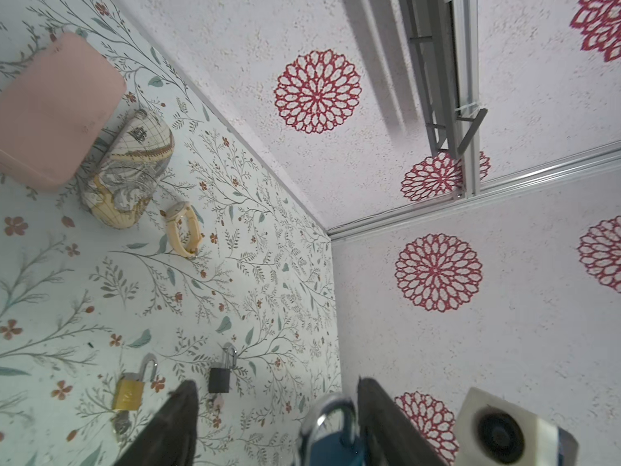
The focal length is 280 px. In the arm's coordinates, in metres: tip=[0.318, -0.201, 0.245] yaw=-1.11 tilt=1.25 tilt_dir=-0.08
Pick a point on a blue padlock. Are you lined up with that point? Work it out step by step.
Blue padlock: pixel (330, 458)
Spot straight below the gripper: (7, 395)
Gap right in the image ≈ -0.001 m
Gap up in the image ≈ -0.015 m
Image right, in the arm's axes = (cos(yaw), sin(yaw)) = (cos(-1.11), sin(-1.11)) = (0.445, -0.896)
Image up, in the arm's axes = (-sin(yaw), cos(yaw)) = (0.896, 0.445)
Move = gap right * image right + gap up * image up = -0.001 * (0.445, -0.896) + (-0.015) * (0.896, 0.445) = (-0.014, -0.006) m
Target = tip + move = (0.318, -0.201) + (-0.014, -0.006) = (0.304, -0.207) m
Distance to move = sqrt((-0.014)^2 + (-0.006)^2) = 0.015 m
Lined up (within 0.02 m)? 0.015 < 0.02, so yes
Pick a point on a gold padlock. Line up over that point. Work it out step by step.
Gold padlock: pixel (127, 400)
Spot straight below the gripper: (7, 395)
Gap right in the image ≈ 0.091 m
Gap up in the image ≈ -0.005 m
Image right, in the arm's axes = (cos(yaw), sin(yaw)) = (cos(-1.11), sin(-1.11)) = (0.445, -0.896)
Image up, in the arm's axes = (-sin(yaw), cos(yaw)) = (0.896, 0.445)
Move = gap right * image right + gap up * image up = 0.091 * (0.445, -0.896) + (-0.005) * (0.896, 0.445) = (0.036, -0.084) m
Target = tip + move = (0.318, -0.201) + (0.036, -0.084) = (0.354, -0.285) m
Distance to move = sqrt(0.036^2 + (-0.084)^2) = 0.091 m
Lined up before the move (within 0.02 m)? 0.091 >= 0.02, so no
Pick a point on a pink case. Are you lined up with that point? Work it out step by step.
Pink case: pixel (34, 132)
Spot straight below the gripper: (7, 395)
Gap right in the image ≈ -0.058 m (measured in the arm's xy plane; from this camera angle, the point appears right of the landing spot)
Gap up in the image ≈ 0.187 m
Image right, in the arm's axes = (cos(yaw), sin(yaw)) = (cos(-1.11), sin(-1.11)) = (0.445, -0.896)
Image up, in the arm's axes = (-sin(yaw), cos(yaw)) = (0.896, 0.445)
Move = gap right * image right + gap up * image up = -0.058 * (0.445, -0.896) + 0.187 * (0.896, 0.445) = (0.142, 0.135) m
Target = tip + move = (0.318, -0.201) + (0.142, 0.135) = (0.460, -0.066) m
Distance to move = sqrt(0.142^2 + 0.135^2) = 0.196 m
Lined up (within 0.02 m)? 0.196 >= 0.02, so no
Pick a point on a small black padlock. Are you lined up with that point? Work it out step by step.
Small black padlock: pixel (220, 373)
Spot straight below the gripper: (7, 395)
Gap right in the image ≈ 0.212 m
Gap up in the image ≈ 0.023 m
Image right, in the arm's axes = (cos(yaw), sin(yaw)) = (cos(-1.11), sin(-1.11)) = (0.445, -0.896)
Image up, in the arm's axes = (-sin(yaw), cos(yaw)) = (0.896, 0.445)
Move = gap right * image right + gap up * image up = 0.212 * (0.445, -0.896) + 0.023 * (0.896, 0.445) = (0.115, -0.180) m
Target = tip + move = (0.318, -0.201) + (0.115, -0.180) = (0.433, -0.381) m
Distance to move = sqrt(0.115^2 + (-0.180)^2) = 0.214 m
Lined up (within 0.02 m)? 0.214 >= 0.02, so no
